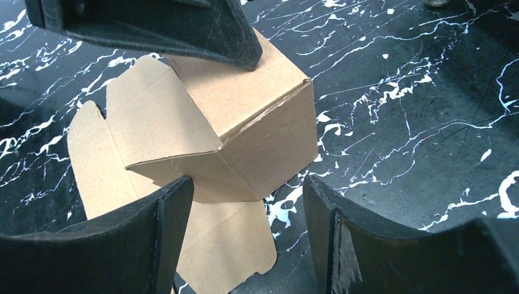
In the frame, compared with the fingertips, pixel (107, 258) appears lower.
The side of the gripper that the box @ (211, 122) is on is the left.
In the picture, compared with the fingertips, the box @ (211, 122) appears higher.
